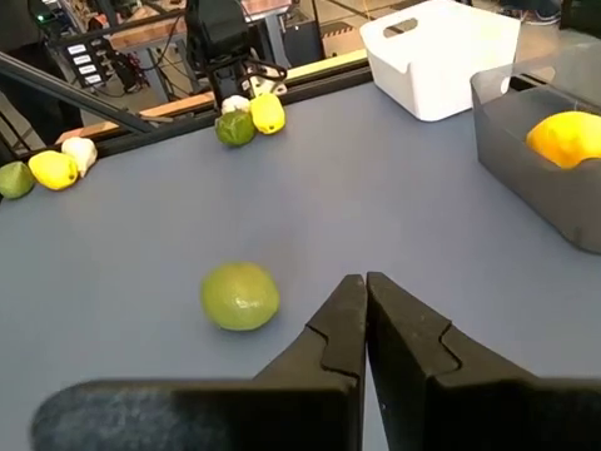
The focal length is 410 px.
The lemon @ (575, 137): still ahead of the fingertips after they advance 200 millimetres in the direction they face? Return a boolean.
=> True
The green lime @ (238, 287): still ahead of the fingertips after they advance 64 millimetres in the direction they face? Return a boolean.
=> True
What horizontal-and-vertical displacement aligns the gripper with the lemon @ (575, 137)? Answer in a sentence.
=> In its own frame, the gripper should go toward the lemon @ (575, 137) by 203 millimetres to the right and 8 millimetres up.
Say whether the arm needs to shift left or right to align with the green lime @ (238, 287). Answer in a sentence.
=> Relative to the gripper, the green lime @ (238, 287) is on the left.
